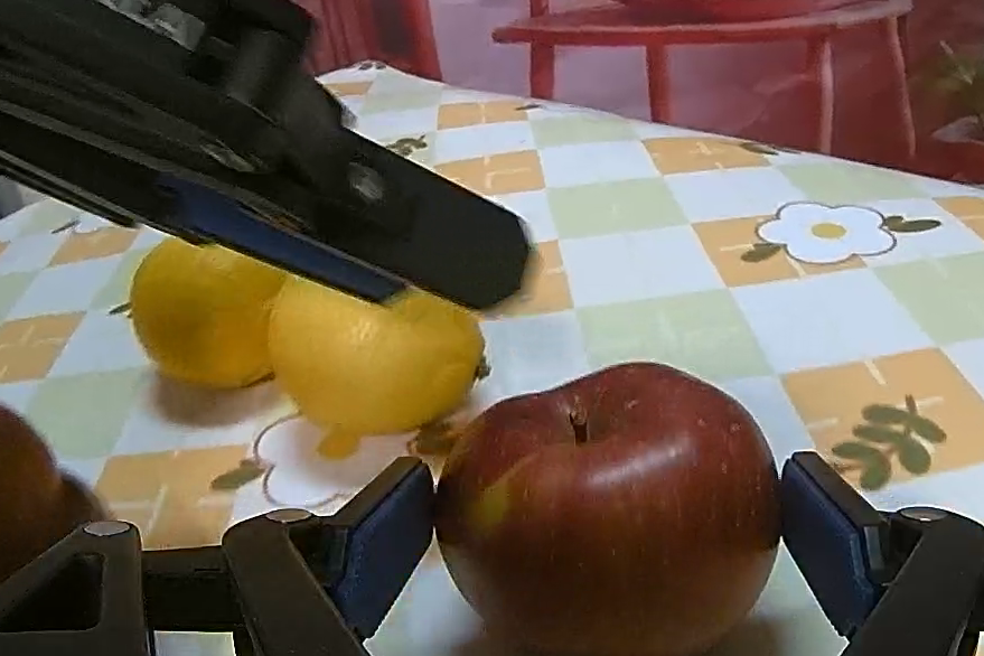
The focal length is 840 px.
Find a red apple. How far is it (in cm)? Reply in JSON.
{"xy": [605, 512], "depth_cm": 12.0}
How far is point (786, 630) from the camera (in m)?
0.17
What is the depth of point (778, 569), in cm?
18.2
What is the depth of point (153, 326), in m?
0.25
